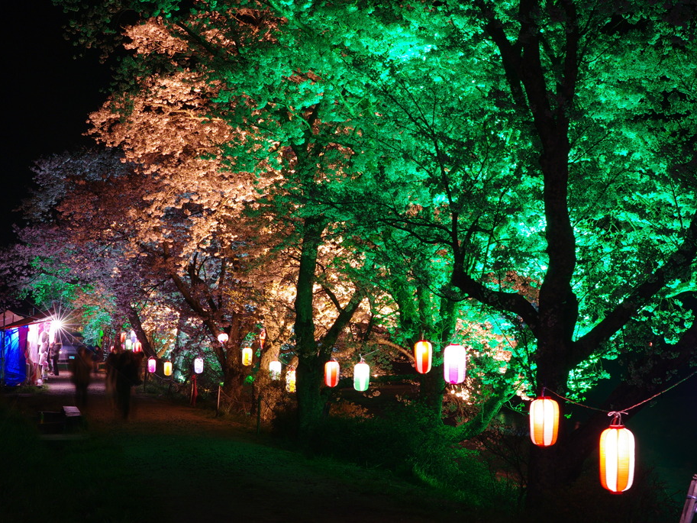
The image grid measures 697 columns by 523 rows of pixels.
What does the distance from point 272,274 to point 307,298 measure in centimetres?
433

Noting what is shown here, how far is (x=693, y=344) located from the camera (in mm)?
8075

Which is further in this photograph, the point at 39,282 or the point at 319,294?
the point at 39,282

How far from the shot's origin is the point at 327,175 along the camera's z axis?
1491 centimetres

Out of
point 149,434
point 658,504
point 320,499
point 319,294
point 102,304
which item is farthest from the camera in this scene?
point 102,304

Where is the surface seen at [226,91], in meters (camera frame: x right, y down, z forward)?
(-3.09, -4.31, 15.68)

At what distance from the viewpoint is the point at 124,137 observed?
21740mm

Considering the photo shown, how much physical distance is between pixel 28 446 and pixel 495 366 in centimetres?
1064

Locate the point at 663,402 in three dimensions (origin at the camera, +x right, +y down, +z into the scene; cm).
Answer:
(1809, 812, 3558)

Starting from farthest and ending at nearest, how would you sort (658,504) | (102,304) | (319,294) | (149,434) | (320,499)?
(102,304)
(319,294)
(149,434)
(320,499)
(658,504)

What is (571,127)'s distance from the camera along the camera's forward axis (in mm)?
10263

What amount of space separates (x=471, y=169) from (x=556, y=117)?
2.17 m

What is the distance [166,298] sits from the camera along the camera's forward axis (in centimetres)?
3035

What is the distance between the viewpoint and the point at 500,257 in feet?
32.8

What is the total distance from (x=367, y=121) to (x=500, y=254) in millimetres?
3849

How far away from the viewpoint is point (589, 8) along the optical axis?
9.04 metres

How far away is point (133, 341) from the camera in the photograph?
1905 inches

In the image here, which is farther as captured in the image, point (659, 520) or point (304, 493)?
point (304, 493)

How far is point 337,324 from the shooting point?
18.2 metres

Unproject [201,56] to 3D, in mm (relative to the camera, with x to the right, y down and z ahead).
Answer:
(-3551, -4976, 15002)

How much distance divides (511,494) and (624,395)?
4972 mm

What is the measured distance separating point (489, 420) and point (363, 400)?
1032 inches

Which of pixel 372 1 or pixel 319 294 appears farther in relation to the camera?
pixel 319 294
